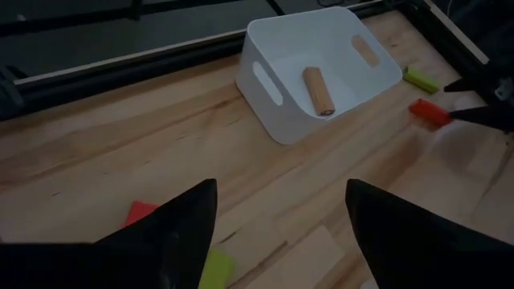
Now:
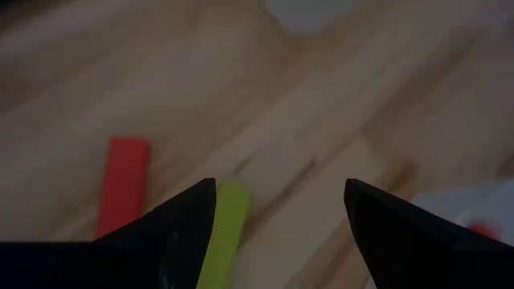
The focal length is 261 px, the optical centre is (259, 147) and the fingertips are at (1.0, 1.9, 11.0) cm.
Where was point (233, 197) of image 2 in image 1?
[219, 261]
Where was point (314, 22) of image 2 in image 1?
[294, 137]
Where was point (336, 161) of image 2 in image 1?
[303, 245]
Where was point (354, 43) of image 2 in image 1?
[323, 154]
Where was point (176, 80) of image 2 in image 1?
[189, 165]
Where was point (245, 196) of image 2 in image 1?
[228, 260]
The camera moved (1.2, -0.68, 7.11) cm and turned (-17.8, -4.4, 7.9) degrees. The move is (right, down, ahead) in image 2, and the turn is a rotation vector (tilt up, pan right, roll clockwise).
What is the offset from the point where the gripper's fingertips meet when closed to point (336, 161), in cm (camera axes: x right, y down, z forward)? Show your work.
Same point in image 1: (303, 245)
Lens distortion: small
Without the rotation = (303, 245) rotated by (17.8, 4.4, -7.9) degrees = (328, 153)
Disparity in x = 328 - 336 = -8 px, too small to triangulate
Estimated depth ≈ 23.4 cm
Right of the camera = (x - centre x) · depth / focal length = (336 - 259) · 23.4 / 261 = 6.9 cm
Down from the camera = (y - centre y) · depth / focal length = (161 - 147) · 23.4 / 261 = 1.3 cm
From the fingertips = (right, down, depth) - fingertips = (6.9, 1.3, 23.4) - (1.0, 1.9, 11.0) = (5.9, -0.6, 12.4) cm
Between the fingers? no
